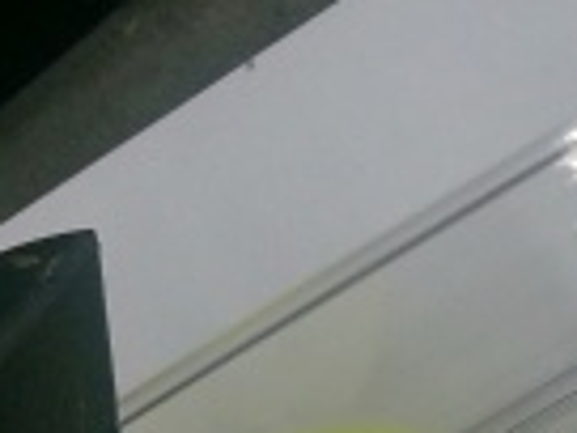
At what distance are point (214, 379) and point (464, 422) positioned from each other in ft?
0.207

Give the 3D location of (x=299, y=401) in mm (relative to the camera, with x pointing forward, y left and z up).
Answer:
(207, -3, -42)

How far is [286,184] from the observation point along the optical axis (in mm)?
240

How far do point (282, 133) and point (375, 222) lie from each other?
0.041 metres

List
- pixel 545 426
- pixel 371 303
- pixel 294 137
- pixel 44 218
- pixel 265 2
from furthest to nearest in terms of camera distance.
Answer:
1. pixel 265 2
2. pixel 44 218
3. pixel 294 137
4. pixel 371 303
5. pixel 545 426

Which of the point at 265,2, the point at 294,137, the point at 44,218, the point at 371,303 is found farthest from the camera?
the point at 265,2

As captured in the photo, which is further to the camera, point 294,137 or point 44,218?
point 44,218

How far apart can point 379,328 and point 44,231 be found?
0.356 ft

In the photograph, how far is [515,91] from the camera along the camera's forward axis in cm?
22.4

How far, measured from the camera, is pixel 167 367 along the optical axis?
0.745 feet

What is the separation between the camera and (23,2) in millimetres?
1249

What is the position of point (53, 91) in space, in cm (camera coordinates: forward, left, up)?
(137.1, 32.9, 17.4)

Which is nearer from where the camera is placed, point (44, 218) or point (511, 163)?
point (511, 163)

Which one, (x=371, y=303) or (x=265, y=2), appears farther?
(x=265, y=2)

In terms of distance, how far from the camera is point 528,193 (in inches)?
8.20

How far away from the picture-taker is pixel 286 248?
23.0cm

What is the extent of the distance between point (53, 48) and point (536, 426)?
3.951 feet

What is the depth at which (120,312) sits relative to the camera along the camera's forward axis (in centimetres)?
24.2

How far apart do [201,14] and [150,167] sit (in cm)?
109.2

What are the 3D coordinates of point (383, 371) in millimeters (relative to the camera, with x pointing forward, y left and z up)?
(201, -21, -34)

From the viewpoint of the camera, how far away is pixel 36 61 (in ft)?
4.266

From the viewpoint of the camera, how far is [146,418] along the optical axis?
0.731 ft
